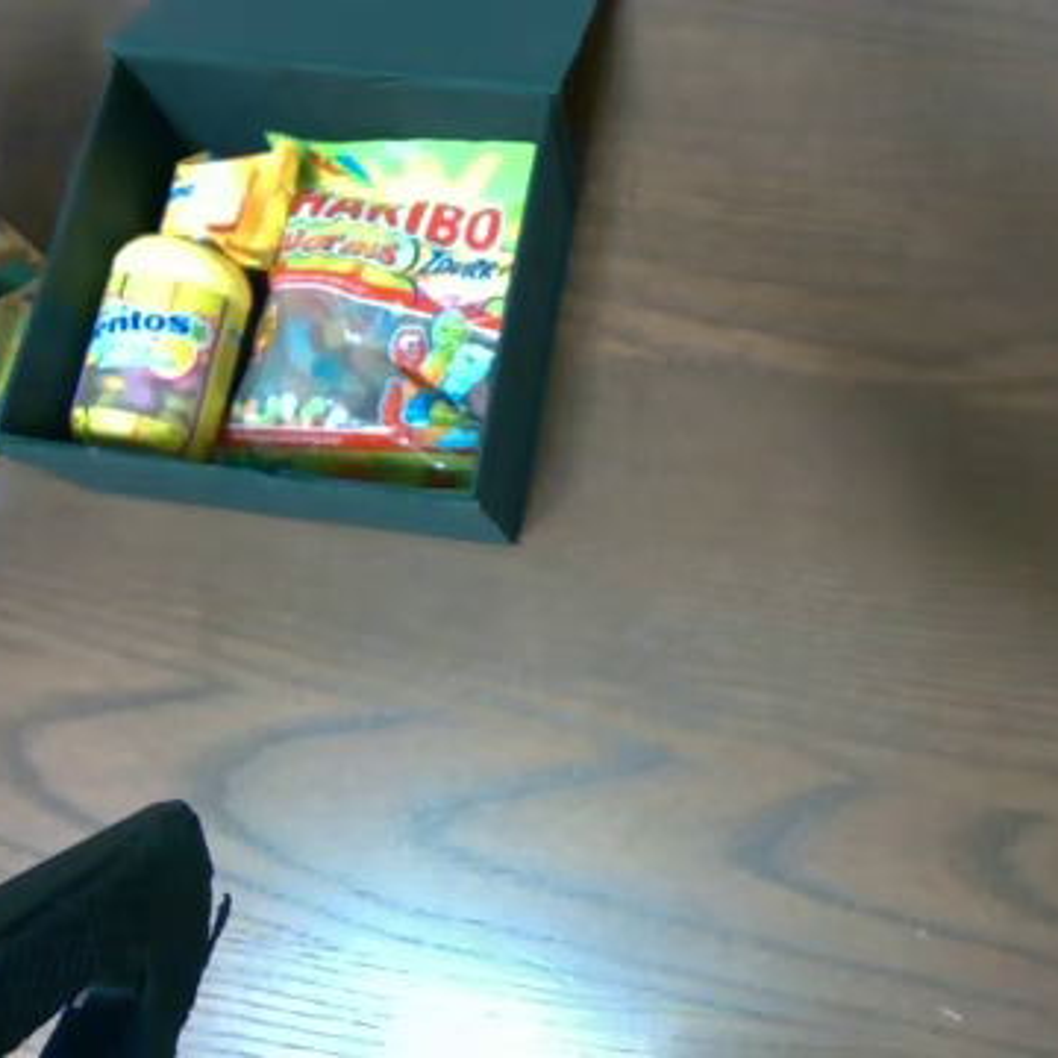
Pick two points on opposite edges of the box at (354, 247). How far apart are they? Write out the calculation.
True size ≈ 21.3 cm
Opposite edges: (62, 208), (563, 275)
Apparent size = √((563 - 62)² + (275 - 208)²) = 505 px
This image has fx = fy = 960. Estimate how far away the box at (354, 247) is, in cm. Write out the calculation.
Distance from the camera = focal length · true size / apparent size = 960 · 21.3 / 505 = 40.5 cm
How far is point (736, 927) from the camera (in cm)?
39.4
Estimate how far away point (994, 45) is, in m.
0.492
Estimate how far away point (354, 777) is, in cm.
41.1
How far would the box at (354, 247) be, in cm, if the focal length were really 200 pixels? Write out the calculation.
Distance from the camera = focal length · true size / apparent size = 200 · 21.3 / 505 = 8.4 cm
